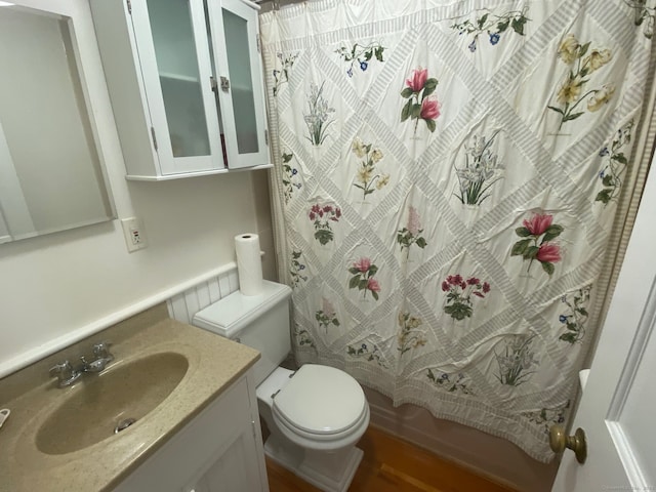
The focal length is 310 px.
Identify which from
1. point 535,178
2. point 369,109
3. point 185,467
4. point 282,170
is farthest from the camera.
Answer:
point 282,170

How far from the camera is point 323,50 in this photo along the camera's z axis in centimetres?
121

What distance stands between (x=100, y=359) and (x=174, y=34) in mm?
1046

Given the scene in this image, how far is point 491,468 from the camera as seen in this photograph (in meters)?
1.45

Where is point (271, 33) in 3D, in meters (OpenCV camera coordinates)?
(-0.23, -0.87, 1.28)

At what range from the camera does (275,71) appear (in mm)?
1322

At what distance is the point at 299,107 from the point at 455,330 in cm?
112

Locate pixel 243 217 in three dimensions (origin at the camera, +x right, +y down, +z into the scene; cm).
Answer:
(-41, -14, 152)

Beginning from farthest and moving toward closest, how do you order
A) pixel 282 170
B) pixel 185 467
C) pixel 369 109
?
pixel 282 170 > pixel 369 109 > pixel 185 467

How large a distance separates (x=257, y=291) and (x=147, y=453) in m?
0.80

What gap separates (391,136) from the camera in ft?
3.85

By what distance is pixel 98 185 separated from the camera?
3.20 ft

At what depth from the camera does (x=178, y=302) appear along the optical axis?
49.9 inches

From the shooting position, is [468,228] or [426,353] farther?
[426,353]

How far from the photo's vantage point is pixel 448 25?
1.00 metres

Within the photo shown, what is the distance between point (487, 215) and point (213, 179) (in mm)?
1085

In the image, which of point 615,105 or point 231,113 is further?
point 231,113

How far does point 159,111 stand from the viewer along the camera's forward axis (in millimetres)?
938

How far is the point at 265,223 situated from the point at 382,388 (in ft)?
3.36

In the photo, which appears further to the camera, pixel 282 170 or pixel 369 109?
pixel 282 170

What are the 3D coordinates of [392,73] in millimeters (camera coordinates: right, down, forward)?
(227, -612, 1110)

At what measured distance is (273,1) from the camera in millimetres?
1263

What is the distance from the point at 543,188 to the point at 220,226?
124 centimetres
